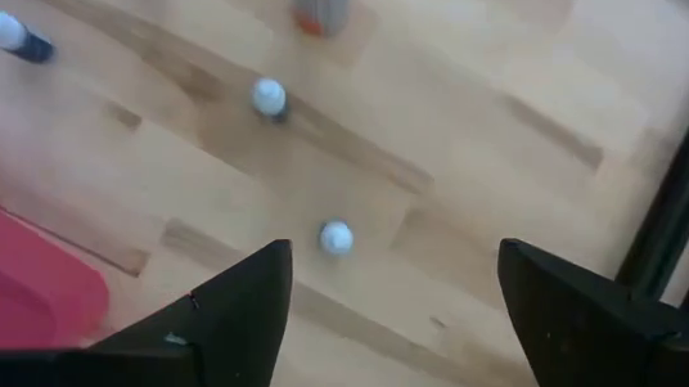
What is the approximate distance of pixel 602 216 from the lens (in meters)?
0.287

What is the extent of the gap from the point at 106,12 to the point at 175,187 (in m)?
0.116

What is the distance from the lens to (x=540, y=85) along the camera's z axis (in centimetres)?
28.4

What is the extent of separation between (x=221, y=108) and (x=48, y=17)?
116mm

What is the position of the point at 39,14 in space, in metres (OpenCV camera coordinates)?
(-0.185, -0.108, 0.261)

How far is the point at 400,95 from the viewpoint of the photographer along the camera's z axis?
0.278 meters

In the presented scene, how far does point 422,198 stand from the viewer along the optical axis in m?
0.278

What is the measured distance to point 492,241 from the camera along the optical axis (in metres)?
0.282

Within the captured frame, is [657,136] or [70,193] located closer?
[70,193]

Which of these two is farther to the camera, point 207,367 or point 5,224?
point 5,224

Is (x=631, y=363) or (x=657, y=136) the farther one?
(x=657, y=136)

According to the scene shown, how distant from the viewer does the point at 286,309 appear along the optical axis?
0.100m

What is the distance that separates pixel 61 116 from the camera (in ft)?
0.859

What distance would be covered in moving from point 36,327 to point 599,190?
1.233 feet

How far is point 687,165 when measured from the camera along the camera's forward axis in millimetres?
276

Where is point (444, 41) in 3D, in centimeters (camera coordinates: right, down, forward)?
(6.8, -10.3, 28.0)

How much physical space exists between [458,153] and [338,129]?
0.270 ft
